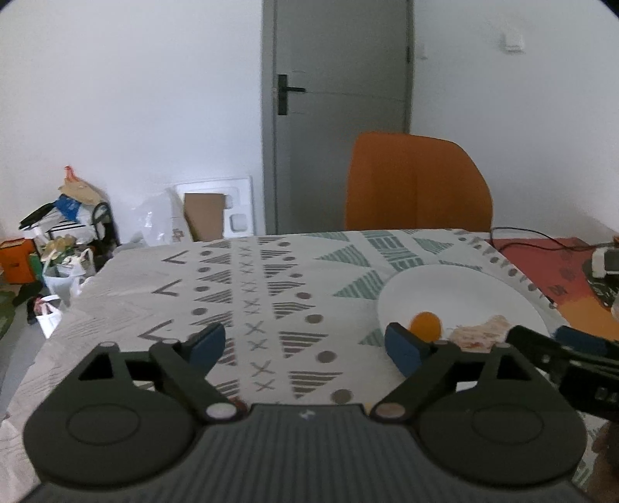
[INFO] distance camera to the patterned tabletop at column 248, row 294: 346 mm
[INFO] distance camera to pixel column 501, row 215: 964 mm
[INFO] distance camera to pixel column 216, row 125: 1406 mm
[INFO] distance camera to pixel column 253, row 218: 1697 mm
[INFO] distance camera to pixel column 268, row 146: 1507 mm
[INFO] distance camera to pixel column 190, row 328: 288 mm
